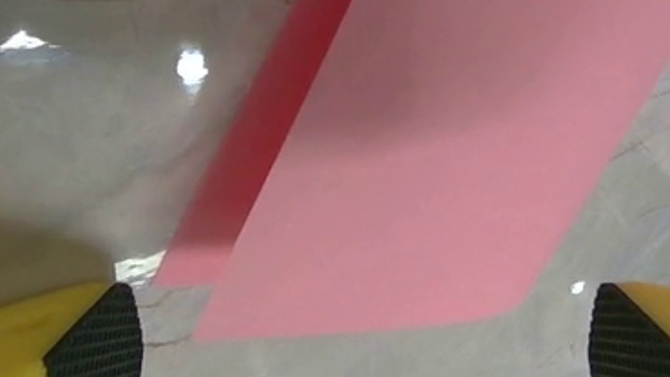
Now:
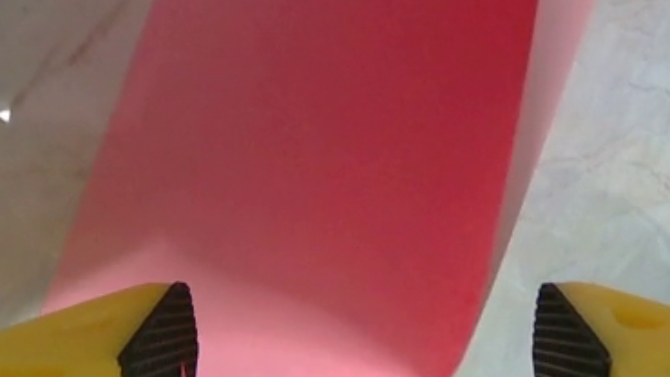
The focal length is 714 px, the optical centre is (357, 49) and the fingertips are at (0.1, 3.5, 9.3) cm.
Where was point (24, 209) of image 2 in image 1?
[232, 23]
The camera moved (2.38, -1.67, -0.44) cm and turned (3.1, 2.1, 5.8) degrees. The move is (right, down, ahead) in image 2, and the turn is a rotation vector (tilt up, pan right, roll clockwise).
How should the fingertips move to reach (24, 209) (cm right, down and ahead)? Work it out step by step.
In image 1: (232, 23)
Lens distortion: small
Without the rotation = (232, 23) rotated by (-3.1, -2.1, -5.8) degrees = (205, 76)
Parallax in x = 205 − 24 = 181 px
Pixels from centre = 205 − 357 = -152 px
Depth = (focal length × move right − pixels from centre × move ahead) ÷ parallax = (714 × 2.38 − (-152) × (-0.44)) ÷ 181 = (1699.32 − 66.88) ÷ 181 = 1632.44 ÷ 181 = 9.0 cm
Right of the camera = (x − centre x) × depth ÷ focal length = (24 − 357) × 9.0 ÷ 714 = -4.2 cm
Down from the camera = (y − centre y) × depth ÷ focal length = (209 − 49) × 9.0 ÷ 714 = 2.0 cm
From the fingertips = (right, down, depth) − fingertips = (-4.2, 2.0, 9.0) − (0.1, 3.5, 9.3) = (-4.3, -1.5, -0.3) cm
Between the fingers? maybe
